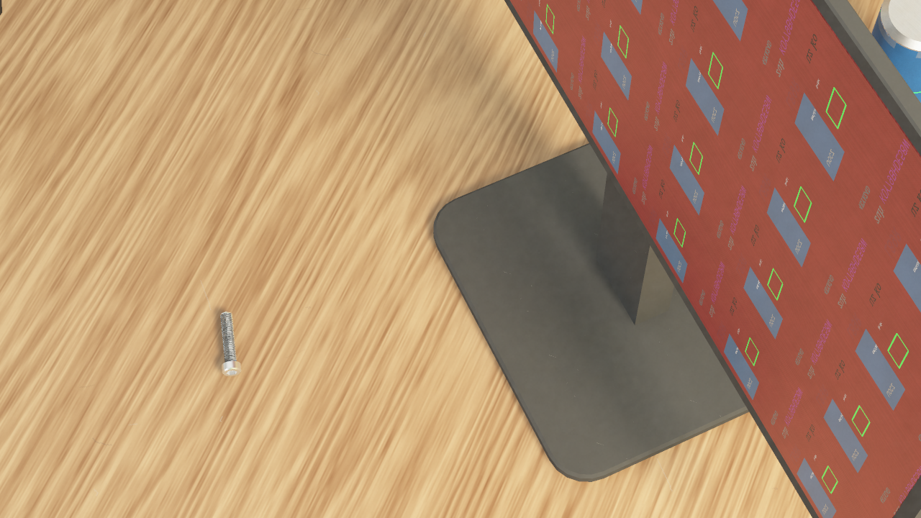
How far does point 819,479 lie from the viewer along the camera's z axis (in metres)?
0.857

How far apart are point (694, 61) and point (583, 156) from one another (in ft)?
1.215

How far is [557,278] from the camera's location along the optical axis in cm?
111.6

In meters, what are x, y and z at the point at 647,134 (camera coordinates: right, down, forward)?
(0.099, -0.066, 0.894)

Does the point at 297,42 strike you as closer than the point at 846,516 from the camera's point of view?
No

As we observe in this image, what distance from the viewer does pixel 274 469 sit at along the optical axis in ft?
3.498

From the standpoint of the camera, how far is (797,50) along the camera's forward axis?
2.234ft

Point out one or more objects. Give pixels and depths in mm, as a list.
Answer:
- bolt (229, 346): 1096 mm

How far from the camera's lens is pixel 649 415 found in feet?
3.510

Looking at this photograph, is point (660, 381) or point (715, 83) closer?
point (715, 83)

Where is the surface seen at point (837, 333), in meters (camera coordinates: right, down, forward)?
(0.169, 0.034, 0.759)

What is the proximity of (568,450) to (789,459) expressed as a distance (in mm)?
203

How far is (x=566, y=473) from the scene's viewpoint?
1055mm

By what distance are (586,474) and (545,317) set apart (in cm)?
11.1

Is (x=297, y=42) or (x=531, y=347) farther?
(x=297, y=42)

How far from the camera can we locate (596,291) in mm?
1111

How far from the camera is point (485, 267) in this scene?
1.120m

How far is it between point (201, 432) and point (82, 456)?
76mm
